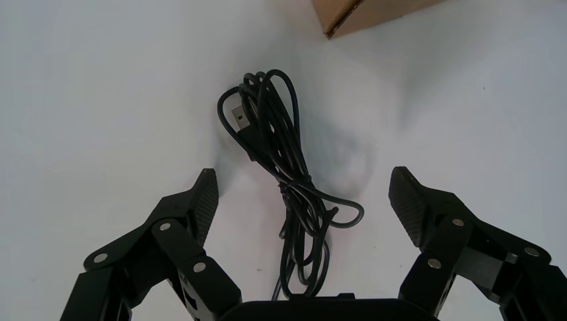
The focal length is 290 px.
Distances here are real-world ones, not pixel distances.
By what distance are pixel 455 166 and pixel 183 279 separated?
198mm

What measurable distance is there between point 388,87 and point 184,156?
0.14 metres

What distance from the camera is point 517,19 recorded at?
0.22 m

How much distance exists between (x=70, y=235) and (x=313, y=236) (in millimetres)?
124

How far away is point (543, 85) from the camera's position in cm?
22.7

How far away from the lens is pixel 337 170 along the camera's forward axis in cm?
18.3

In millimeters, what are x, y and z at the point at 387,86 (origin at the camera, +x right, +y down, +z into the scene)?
(68, -51, 194)

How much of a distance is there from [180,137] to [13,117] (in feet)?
0.25

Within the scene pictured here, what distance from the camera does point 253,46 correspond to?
6.74 inches

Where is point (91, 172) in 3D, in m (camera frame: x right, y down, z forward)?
(-0.098, 0.005, 0.147)

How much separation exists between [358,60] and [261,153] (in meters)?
0.09

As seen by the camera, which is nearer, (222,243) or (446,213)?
(446,213)

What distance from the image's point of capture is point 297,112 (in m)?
0.17

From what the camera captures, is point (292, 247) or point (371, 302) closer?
point (371, 302)

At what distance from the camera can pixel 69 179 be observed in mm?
144

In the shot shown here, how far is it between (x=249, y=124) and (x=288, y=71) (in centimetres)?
4.7

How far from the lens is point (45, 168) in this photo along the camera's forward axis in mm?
141

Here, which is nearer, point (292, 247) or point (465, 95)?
point (292, 247)

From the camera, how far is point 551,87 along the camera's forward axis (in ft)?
0.75

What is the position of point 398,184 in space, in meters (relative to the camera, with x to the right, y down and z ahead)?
(0.056, 0.010, 0.144)

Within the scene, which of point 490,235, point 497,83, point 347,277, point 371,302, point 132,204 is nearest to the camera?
point 371,302

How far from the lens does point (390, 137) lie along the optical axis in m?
0.19

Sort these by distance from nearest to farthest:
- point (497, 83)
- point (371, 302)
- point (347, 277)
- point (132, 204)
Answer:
point (371, 302)
point (132, 204)
point (347, 277)
point (497, 83)
